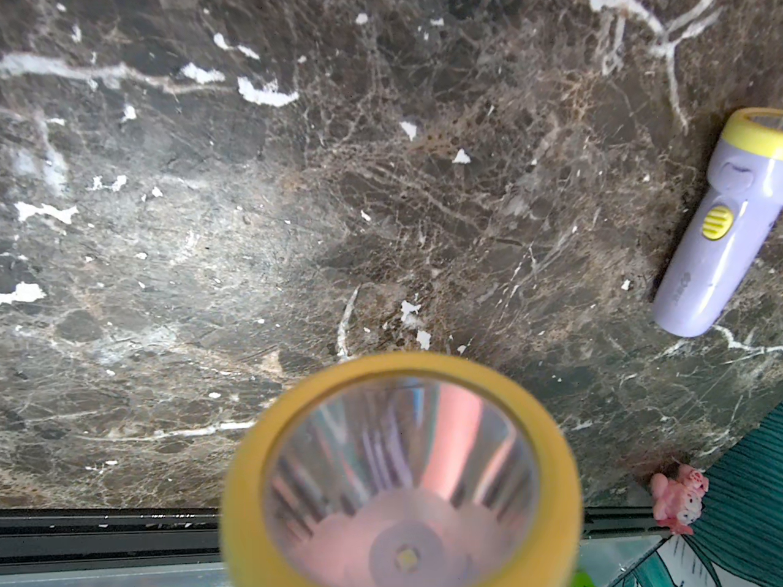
**What width must the gripper clear to close on the pink toy @ 678,496? In centimetres, please.**
The breadth of the pink toy @ 678,496 is about 5.5 cm.

**What is the depth value of the pink toy @ 678,496? In centimetres, please.**
The pink toy @ 678,496 has a depth from the camera of 43.5 cm.

